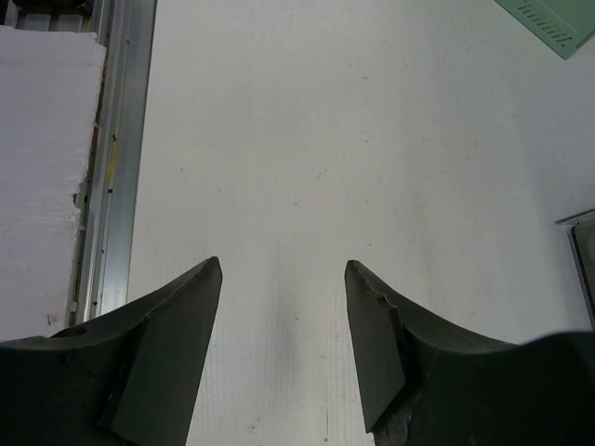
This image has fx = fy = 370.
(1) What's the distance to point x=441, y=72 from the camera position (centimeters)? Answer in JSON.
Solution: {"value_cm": 35.5}
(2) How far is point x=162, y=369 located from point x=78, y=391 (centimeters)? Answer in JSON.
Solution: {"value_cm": 3.5}
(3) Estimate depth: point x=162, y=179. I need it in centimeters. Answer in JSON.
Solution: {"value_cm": 31.0}
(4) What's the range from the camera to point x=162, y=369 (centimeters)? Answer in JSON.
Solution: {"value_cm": 9.0}
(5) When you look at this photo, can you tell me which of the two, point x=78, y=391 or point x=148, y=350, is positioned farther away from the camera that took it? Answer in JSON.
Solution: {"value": "point x=148, y=350"}
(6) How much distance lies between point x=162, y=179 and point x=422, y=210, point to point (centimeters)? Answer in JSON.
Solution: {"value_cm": 22.6}
